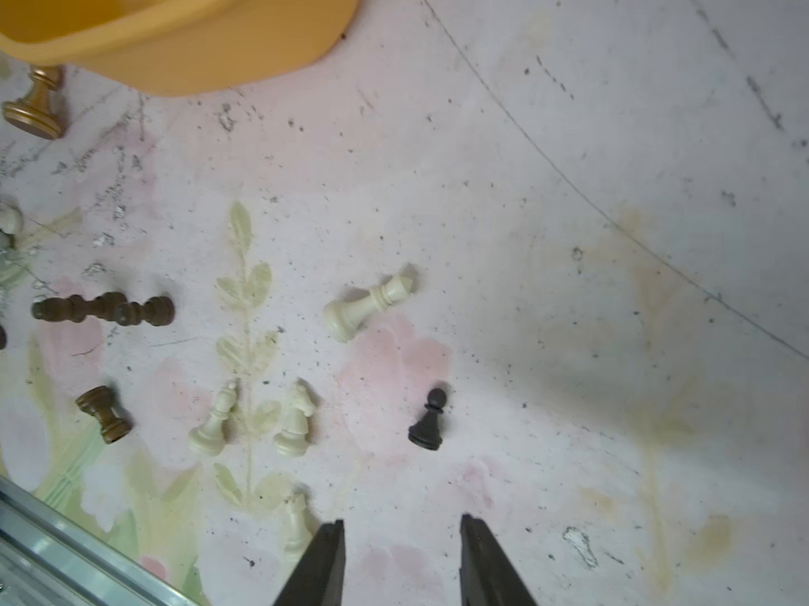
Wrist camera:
Relative to the hand, does the black pawn fall on the left or right?
Answer: right
Compute the distance along the gripper's forward axis from the finger tips to the black pawn. (Unit: inches) Leave out the unit.
Answer: 2.8
